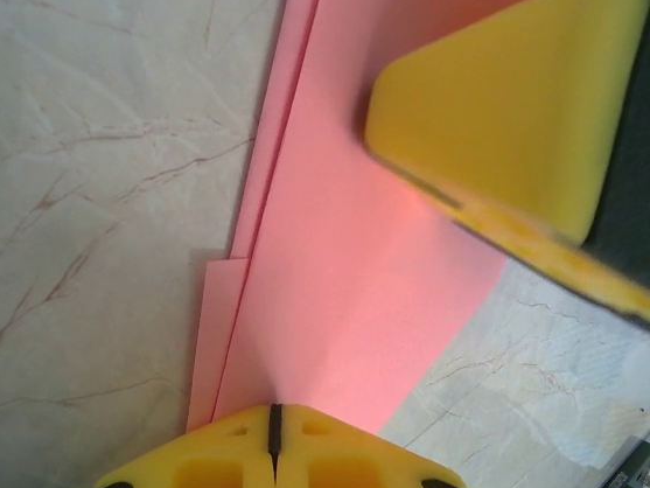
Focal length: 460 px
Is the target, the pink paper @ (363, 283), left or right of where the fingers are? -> Hmm, right.
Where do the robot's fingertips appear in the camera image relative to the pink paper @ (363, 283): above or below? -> In the camera image, the robot's fingertips are below the pink paper @ (363, 283).
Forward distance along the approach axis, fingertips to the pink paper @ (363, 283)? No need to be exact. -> 2 centimeters.
